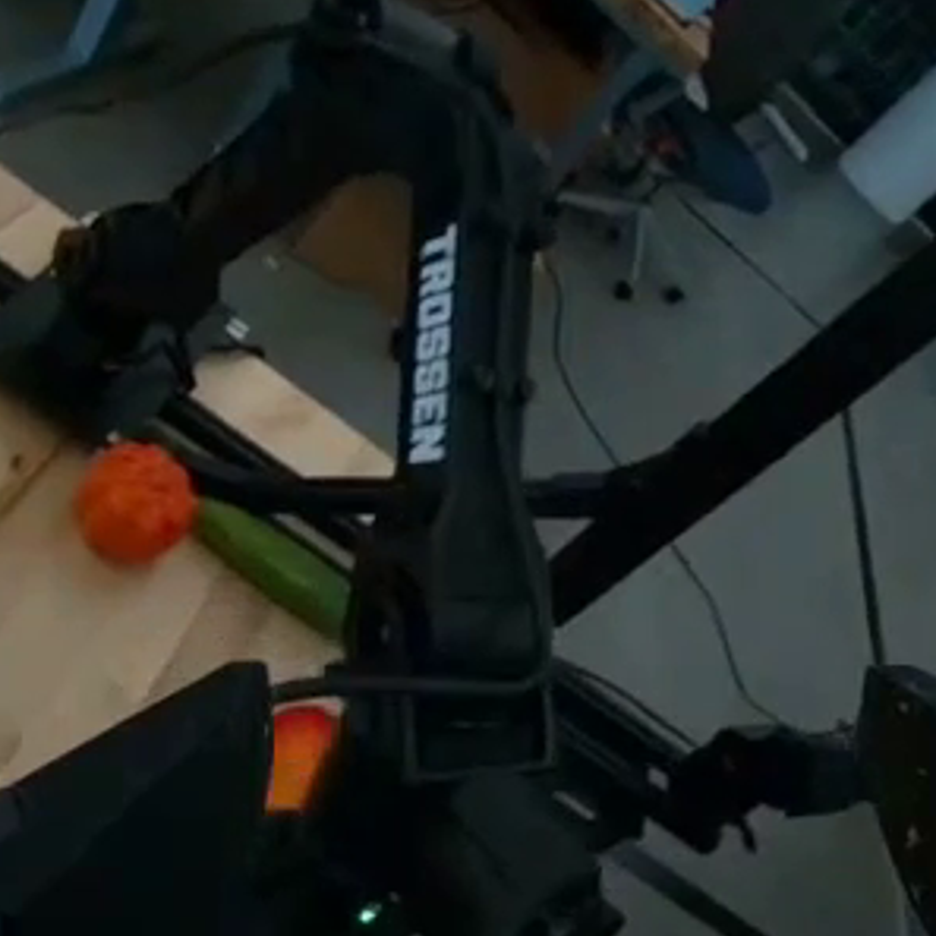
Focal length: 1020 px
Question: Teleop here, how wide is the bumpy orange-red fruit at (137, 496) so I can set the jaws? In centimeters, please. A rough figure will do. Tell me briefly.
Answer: The bumpy orange-red fruit at (137, 496) is approximately 8 cm in width.

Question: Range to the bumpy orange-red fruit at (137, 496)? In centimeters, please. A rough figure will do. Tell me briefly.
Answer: The bumpy orange-red fruit at (137, 496) appears at a camera distance of 65 cm.

